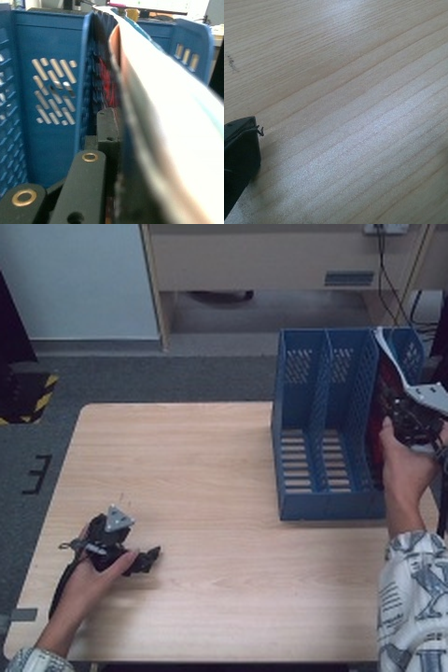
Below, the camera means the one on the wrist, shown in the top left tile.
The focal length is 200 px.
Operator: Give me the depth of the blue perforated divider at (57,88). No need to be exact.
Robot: The depth is 24 centimeters.
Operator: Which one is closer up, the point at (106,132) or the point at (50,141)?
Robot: Closer: the point at (106,132)
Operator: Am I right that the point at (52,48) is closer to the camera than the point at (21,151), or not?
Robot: Yes.
